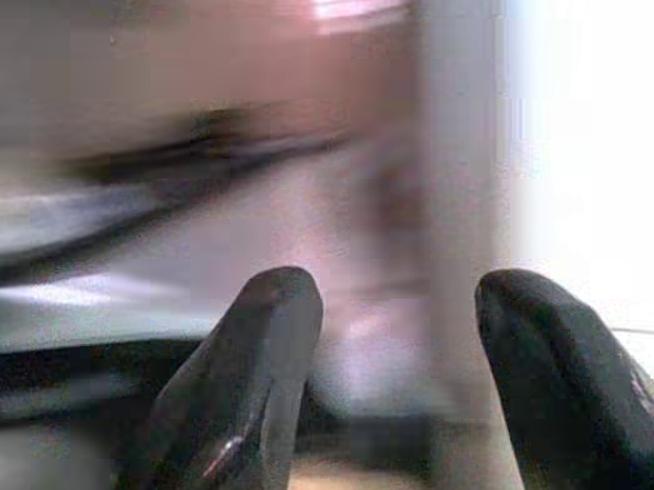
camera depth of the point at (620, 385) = 6.1 cm.
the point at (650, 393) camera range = 6.1 cm.
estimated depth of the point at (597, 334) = 6.8 cm.
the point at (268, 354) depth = 7.0 cm.
